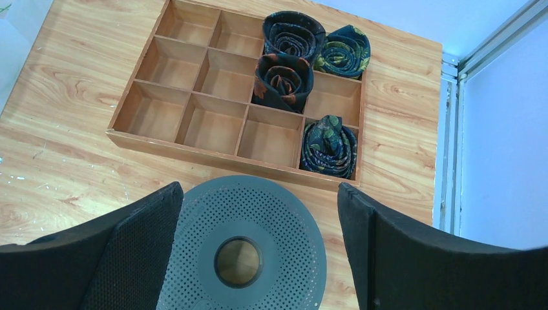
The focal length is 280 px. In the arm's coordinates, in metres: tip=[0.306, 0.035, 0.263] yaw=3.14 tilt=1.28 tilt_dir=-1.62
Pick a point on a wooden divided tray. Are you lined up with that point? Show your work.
Wooden divided tray: at (187, 117)
Where the gripper would land if lowered vertically: (243, 234)
Error right in the picture ~ -0.087 m
Error up in the picture ~ 0.172 m
Picture right, in the arm's axes = (cos(yaw), sin(yaw)) = (cos(3.14), sin(3.14)) = (-1.000, 0.002)
Picture up, in the arm's axes = (-sin(yaw), cos(yaw)) = (-0.002, -1.000)
Move = error right * picture right + error up * picture up = -0.087 * (-1.000, 0.002) + 0.172 * (-0.002, -1.000) = (0.087, -0.172) m
Goal = tip + move = (0.306, 0.035) + (0.087, -0.172) = (0.393, -0.137) m
Length of the move = sqrt(0.087**2 + (-0.172)**2) = 0.193 m
Lined up (within 0.02 m)? 0.193 >= 0.02, so no
